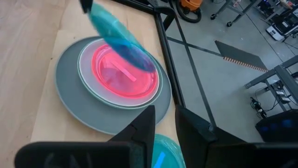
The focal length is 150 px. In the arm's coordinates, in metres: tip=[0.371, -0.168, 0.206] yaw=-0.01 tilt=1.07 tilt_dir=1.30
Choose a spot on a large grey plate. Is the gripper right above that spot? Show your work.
Large grey plate: pixel (69, 100)
Where the gripper would land: (102, 162)
Gap right in the picture ≈ -0.082 m
Gap up in the picture ≈ 0.091 m
Picture right, in the arm's axes = (cos(yaw), sin(yaw)) = (cos(-0.01), sin(-0.01)) = (1.000, -0.010)
Picture up, in the arm's axes = (-sin(yaw), cos(yaw)) = (0.010, 1.000)
Move = gap right × picture right + gap up × picture up = -0.082 × (1.000, -0.010) + 0.091 × (0.010, 1.000) = (-0.081, 0.092) m
Goal = tip + move = (0.371, -0.168) + (-0.081, 0.092) = (0.290, -0.076) m
Distance to move = √((-0.081)² + 0.092²) = 0.123 m
Lined up (within 0.02 m)? 0.123 ≥ 0.02, so no
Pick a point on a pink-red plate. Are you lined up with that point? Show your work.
Pink-red plate: pixel (121, 74)
Where the gripper would land: (102, 162)
Gap right in the picture ≈ 0.003 m
Gap up in the picture ≈ 0.181 m
Picture right, in the arm's axes = (cos(yaw), sin(yaw)) = (cos(-0.01), sin(-0.01)) = (1.000, -0.010)
Picture up, in the arm's axes = (-sin(yaw), cos(yaw)) = (0.010, 1.000)
Move = gap right × picture right + gap up × picture up = 0.003 × (1.000, -0.010) + 0.181 × (0.010, 1.000) = (0.005, 0.181) m
Goal = tip + move = (0.371, -0.168) + (0.005, 0.181) = (0.376, 0.013) m
Distance to move = √(0.005² + 0.181²) = 0.181 m
Lined up (within 0.02 m)? 0.181 ≥ 0.02, so no
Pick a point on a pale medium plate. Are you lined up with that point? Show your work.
Pale medium plate: pixel (86, 76)
Where the gripper would land: (102, 162)
Gap right in the picture ≈ -0.067 m
Gap up in the picture ≈ 0.137 m
Picture right, in the arm's axes = (cos(yaw), sin(yaw)) = (cos(-0.01), sin(-0.01)) = (1.000, -0.010)
Picture up, in the arm's axes = (-sin(yaw), cos(yaw)) = (0.010, 1.000)
Move = gap right × picture right + gap up × picture up = -0.067 × (1.000, -0.010) + 0.137 × (0.010, 1.000) = (-0.066, 0.138) m
Goal = tip + move = (0.371, -0.168) + (-0.066, 0.138) = (0.305, -0.030) m
Distance to move = √((-0.066)² + 0.138²) = 0.153 m
Lined up (within 0.02 m)? 0.153 ≥ 0.02, so no
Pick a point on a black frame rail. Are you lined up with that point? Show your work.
Black frame rail: pixel (170, 66)
Where the gripper would land: (102, 162)
Gap right in the picture ≈ 0.146 m
Gap up in the picture ≈ 0.269 m
Picture right, in the arm's axes = (cos(yaw), sin(yaw)) = (cos(-0.01), sin(-0.01)) = (1.000, -0.010)
Picture up, in the arm's axes = (-sin(yaw), cos(yaw)) = (0.010, 1.000)
Move = gap right × picture right + gap up × picture up = 0.146 × (1.000, -0.010) + 0.269 × (0.010, 1.000) = (0.149, 0.268) m
Goal = tip + move = (0.371, -0.168) + (0.149, 0.268) = (0.520, 0.100) m
Distance to move = √(0.149² + 0.268²) = 0.307 m
Lined up (within 0.02 m)? 0.307 ≥ 0.02, so no
